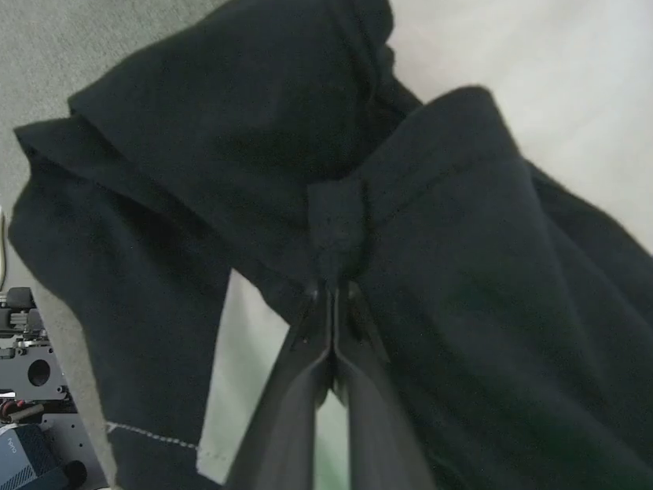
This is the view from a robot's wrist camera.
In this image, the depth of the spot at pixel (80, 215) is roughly 15.0 cm.
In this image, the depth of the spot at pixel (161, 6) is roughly 15.8 cm.
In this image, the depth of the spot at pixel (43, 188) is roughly 15.5 cm.
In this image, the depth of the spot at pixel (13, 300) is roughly 36.6 cm.
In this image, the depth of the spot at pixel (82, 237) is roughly 14.9 cm.
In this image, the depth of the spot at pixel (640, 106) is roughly 10.5 cm.
